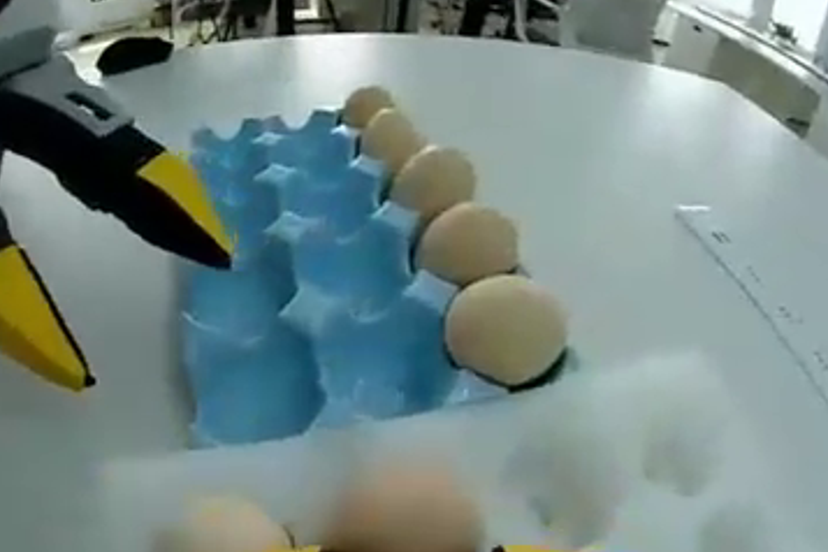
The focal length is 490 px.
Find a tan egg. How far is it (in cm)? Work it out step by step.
Pixel: (502, 325)
Endpoints: (452, 301), (560, 355)
Size in the image = sqrt((560 - 452)^2 + (355 - 301)^2) = 121 px
Actual size: about 4.4 cm
Distance = focal length * actual size / size in the image = 490 * 4.4 / 121 = 17.8 cm
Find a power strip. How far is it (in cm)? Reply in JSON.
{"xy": [780, 298], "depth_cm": 28.4}
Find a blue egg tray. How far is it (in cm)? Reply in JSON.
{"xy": [304, 337], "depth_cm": 17.1}
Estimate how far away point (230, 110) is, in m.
0.379
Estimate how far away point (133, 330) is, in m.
0.208
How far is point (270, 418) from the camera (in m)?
0.156
